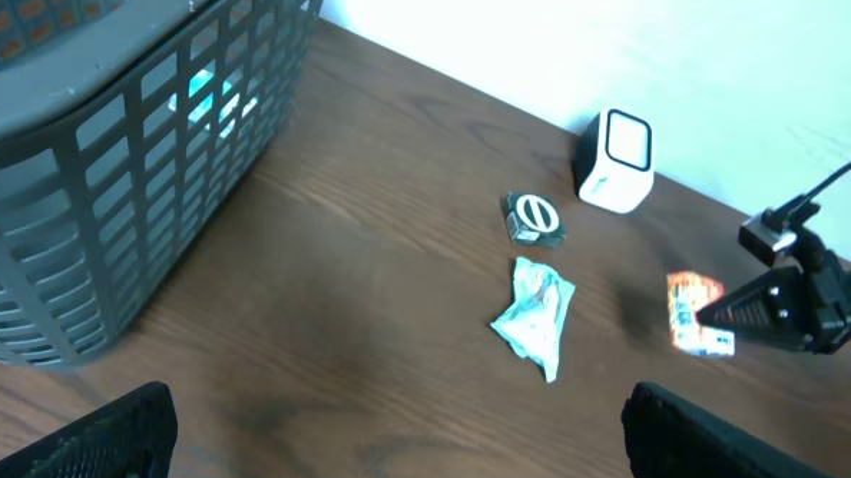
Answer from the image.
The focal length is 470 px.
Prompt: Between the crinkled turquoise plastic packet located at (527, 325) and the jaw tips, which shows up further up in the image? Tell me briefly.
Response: In the image, the crinkled turquoise plastic packet located at (527, 325) appears further up.

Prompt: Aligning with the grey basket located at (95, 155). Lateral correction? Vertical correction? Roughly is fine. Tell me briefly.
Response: Slide 12 cm to the left and 3 cm up.

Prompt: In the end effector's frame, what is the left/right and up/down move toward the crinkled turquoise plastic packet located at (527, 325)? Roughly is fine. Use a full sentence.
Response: The gripper should go 13 cm to the right and 19 cm down.

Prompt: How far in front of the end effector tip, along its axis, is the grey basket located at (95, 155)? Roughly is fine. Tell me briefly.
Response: It's 11 cm.

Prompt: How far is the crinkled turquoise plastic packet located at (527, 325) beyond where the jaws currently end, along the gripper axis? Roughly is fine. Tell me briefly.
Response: About 30 cm.

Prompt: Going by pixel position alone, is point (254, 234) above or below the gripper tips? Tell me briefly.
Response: In the picture, point (254, 234) is above the gripper tips.

